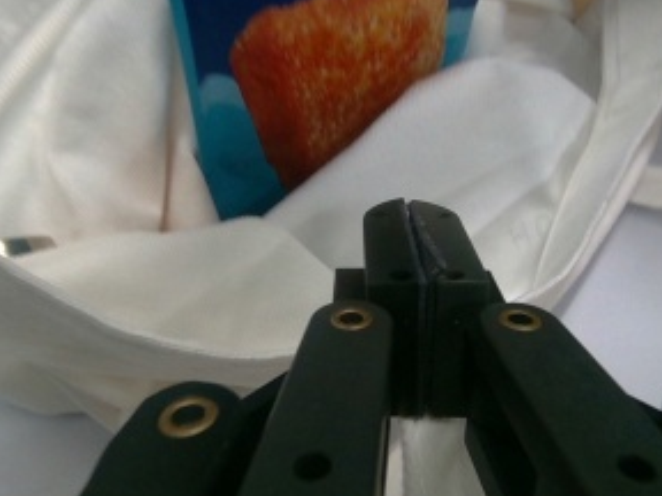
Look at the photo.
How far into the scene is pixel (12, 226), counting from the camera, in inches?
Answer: roughly 7.6 in
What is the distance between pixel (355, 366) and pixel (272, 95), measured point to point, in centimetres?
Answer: roughly 10.7 cm
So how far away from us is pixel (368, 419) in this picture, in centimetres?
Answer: roughly 5.9 cm
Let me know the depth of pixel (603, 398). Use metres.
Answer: roughly 0.059 m
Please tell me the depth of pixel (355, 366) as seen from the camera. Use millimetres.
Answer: roughly 67 mm
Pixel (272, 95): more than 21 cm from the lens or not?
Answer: no
